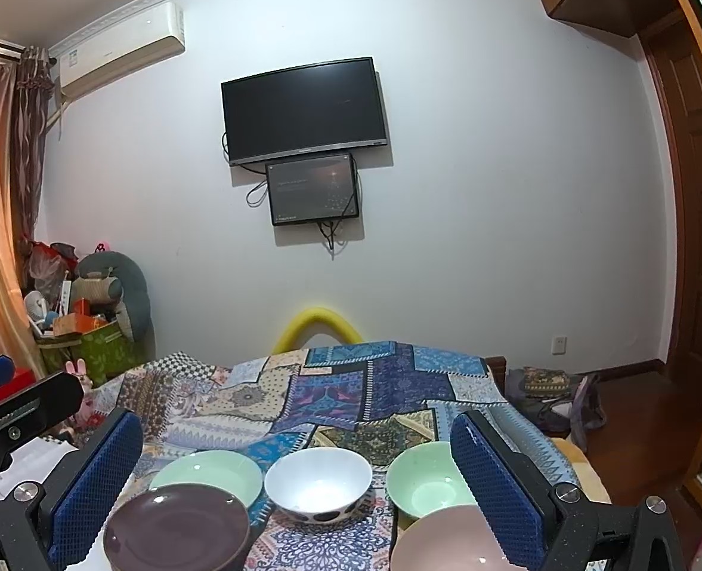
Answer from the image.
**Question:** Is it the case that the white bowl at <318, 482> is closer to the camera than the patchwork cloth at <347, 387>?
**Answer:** yep

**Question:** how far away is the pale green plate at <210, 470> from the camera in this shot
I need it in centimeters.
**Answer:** The pale green plate at <210, 470> sits about 53.0 cm away.

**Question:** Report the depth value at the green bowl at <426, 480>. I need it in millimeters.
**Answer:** Roughly 470 mm.

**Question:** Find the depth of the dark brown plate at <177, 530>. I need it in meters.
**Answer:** Depth: 0.364 m.

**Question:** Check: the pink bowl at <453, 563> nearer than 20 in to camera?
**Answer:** yep

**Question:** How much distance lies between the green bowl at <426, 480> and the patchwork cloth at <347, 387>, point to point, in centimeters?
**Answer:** Around 44.9 cm.

